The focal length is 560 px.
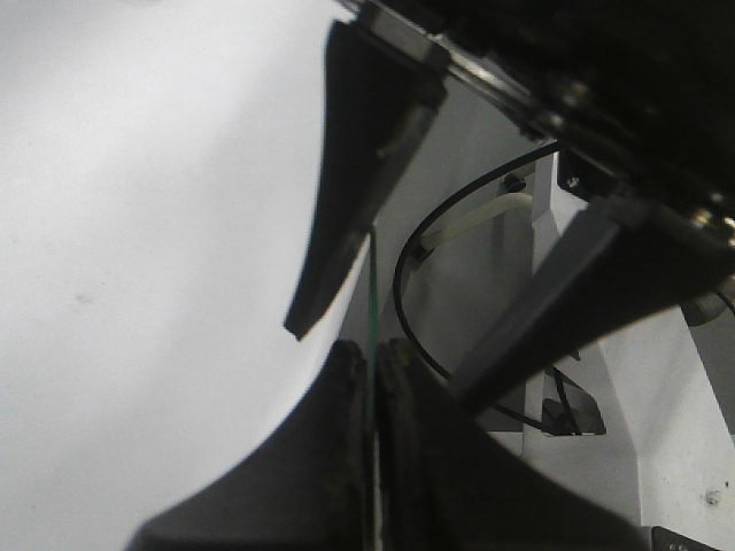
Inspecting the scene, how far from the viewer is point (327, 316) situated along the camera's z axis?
0.290 meters

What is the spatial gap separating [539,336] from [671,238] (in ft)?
0.117

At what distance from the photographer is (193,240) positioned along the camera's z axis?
277mm

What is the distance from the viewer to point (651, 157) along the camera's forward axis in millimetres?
107

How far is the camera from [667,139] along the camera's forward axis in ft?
0.350

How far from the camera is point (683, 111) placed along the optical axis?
0.103 m

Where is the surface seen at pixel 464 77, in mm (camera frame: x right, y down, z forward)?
(20, -35, 115)

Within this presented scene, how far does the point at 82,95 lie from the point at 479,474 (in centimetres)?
29.3

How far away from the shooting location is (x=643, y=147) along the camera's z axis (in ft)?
0.351

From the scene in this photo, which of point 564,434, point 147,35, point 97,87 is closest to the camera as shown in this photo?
point 97,87

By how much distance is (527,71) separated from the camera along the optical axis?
0.113 m

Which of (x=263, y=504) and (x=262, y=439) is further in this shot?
(x=262, y=439)

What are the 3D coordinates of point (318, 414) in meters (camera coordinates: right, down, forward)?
(-0.008, 0.027, 0.093)

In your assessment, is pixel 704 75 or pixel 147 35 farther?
pixel 147 35

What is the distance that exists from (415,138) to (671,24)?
55 millimetres

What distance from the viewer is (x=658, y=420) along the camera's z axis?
45.2 cm

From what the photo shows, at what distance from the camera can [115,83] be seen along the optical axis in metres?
0.305

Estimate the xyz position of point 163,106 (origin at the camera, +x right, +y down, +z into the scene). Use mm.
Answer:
(-112, -79, 310)

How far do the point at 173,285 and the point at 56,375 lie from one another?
60 mm

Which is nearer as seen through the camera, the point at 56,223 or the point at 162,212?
the point at 56,223

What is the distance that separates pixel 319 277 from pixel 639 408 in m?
0.393

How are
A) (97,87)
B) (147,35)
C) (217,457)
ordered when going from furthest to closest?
(147,35) → (97,87) → (217,457)

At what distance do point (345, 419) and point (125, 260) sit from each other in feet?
0.651
